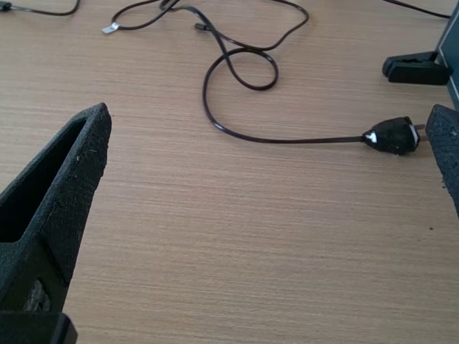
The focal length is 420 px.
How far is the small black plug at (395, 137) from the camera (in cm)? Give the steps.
True size ≈ 4.3 cm
Edge pixels: (367, 144), (417, 132)
Apparent size = √((417 - 367)² + (144 - 132)²) = 51 px
Depth = focal length · true size / apparent size = 420 · 4.3 / 51 = 35.4 cm
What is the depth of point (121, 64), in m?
0.432
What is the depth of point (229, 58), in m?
0.437
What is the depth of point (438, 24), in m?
0.509
